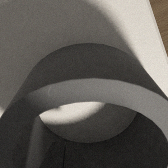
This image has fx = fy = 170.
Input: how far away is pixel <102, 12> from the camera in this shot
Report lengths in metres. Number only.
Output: 0.093
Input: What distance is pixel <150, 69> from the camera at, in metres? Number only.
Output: 0.110
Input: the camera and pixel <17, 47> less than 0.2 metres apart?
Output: Yep
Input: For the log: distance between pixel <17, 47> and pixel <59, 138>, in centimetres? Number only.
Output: 7.9
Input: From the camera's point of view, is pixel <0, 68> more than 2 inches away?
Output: Yep
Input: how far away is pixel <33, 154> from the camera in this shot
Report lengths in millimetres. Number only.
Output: 104
